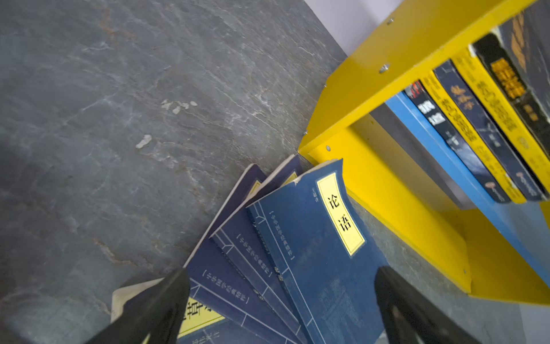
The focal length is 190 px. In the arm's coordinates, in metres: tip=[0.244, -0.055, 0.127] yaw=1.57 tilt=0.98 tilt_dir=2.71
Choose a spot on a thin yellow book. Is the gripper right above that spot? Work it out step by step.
Thin yellow book: pixel (476, 76)
Where the gripper would land: (218, 271)
Error right in the picture: about 0.148 m
Error up in the picture: about 0.138 m
Picture right, in the arm's axes = (cos(yaw), sin(yaw)) = (cos(1.57), sin(1.57)) = (0.001, 1.000)
Picture up, in the arm's axes = (-sin(yaw), cos(yaw)) = (-1.000, 0.001)
Move = error right * picture right + error up * picture up = 0.148 * (0.001, 1.000) + 0.138 * (-1.000, 0.001) = (-0.138, 0.148) m
Target = tip + move = (0.244, -0.055) + (-0.138, 0.148) = (0.106, 0.093) m
Distance to move = sqrt((-0.138)^2 + 0.148^2) = 0.202 m
Lined up (within 0.02 m)? 0.202 >= 0.02, so no
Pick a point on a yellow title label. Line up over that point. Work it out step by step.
Yellow title label: pixel (352, 238)
Where the gripper would land: (218, 271)
Error right in the picture: about 0.153 m
Error up in the picture: about 0.029 m
Picture right, in the arm's axes = (cos(yaw), sin(yaw)) = (cos(1.57), sin(1.57)) = (0.001, 1.000)
Picture up, in the arm's axes = (-sin(yaw), cos(yaw)) = (-1.000, 0.001)
Move = error right * picture right + error up * picture up = 0.153 * (0.001, 1.000) + 0.029 * (-1.000, 0.001) = (-0.029, 0.153) m
Target = tip + move = (0.244, -0.055) + (-0.029, 0.153) = (0.215, 0.098) m
Distance to move = sqrt((-0.029)^2 + 0.153^2) = 0.156 m
Already lined up (within 0.02 m)? 0.156 >= 0.02, so no
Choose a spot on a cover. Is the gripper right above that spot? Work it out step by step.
Cover: pixel (235, 238)
Where the gripper would land: (218, 271)
Error right in the picture: about 0.011 m
Error up in the picture: about 0.025 m
Picture right, in the arm's axes = (cos(yaw), sin(yaw)) = (cos(1.57), sin(1.57)) = (0.001, 1.000)
Picture up, in the arm's axes = (-sin(yaw), cos(yaw)) = (-1.000, 0.001)
Move = error right * picture right + error up * picture up = 0.011 * (0.001, 1.000) + 0.025 * (-1.000, 0.001) = (-0.025, 0.011) m
Target = tip + move = (0.244, -0.055) + (-0.025, 0.011) = (0.219, -0.044) m
Distance to move = sqrt((-0.025)^2 + 0.011^2) = 0.027 m
Lined up (within 0.02 m)? 0.027 >= 0.02, so no
